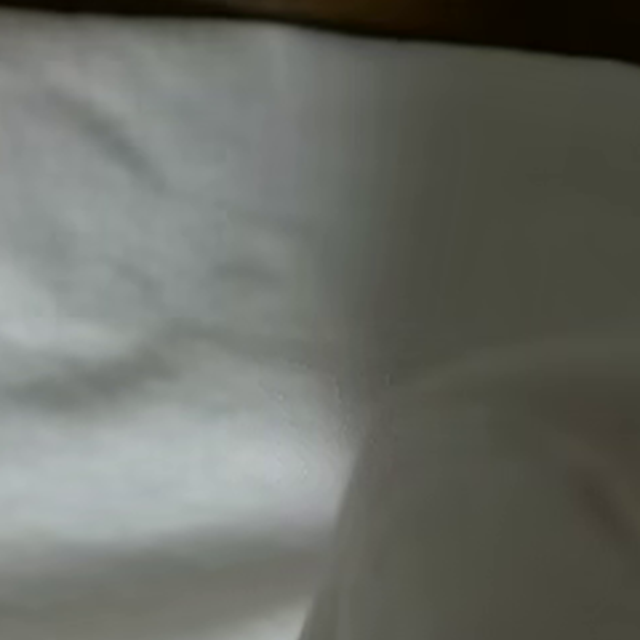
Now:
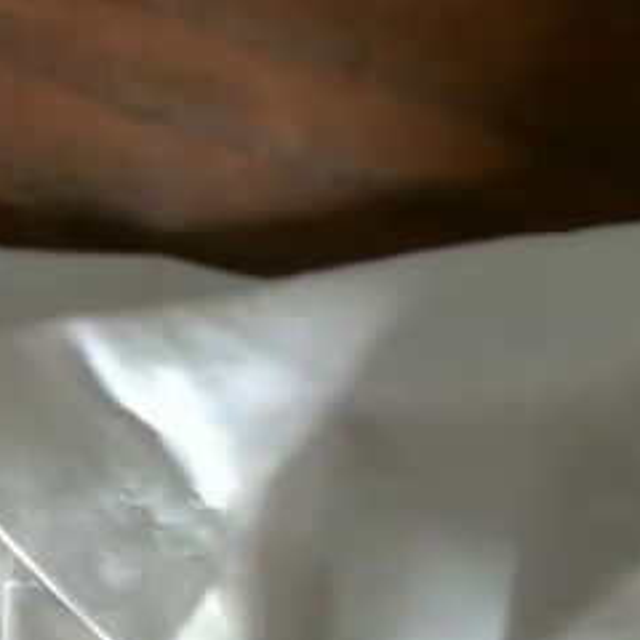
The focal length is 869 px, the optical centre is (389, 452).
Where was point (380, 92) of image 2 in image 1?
out of view
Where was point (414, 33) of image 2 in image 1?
out of view
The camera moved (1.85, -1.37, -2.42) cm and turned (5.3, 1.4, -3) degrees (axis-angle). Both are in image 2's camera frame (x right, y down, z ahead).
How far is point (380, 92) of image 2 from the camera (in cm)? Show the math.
Match in image 1: out of view, so can't triangulate
Depth by eye: about 12.1 cm
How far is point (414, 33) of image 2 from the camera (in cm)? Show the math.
Match in image 1: out of view, so can't triangulate
Depth by eye: about 11.8 cm
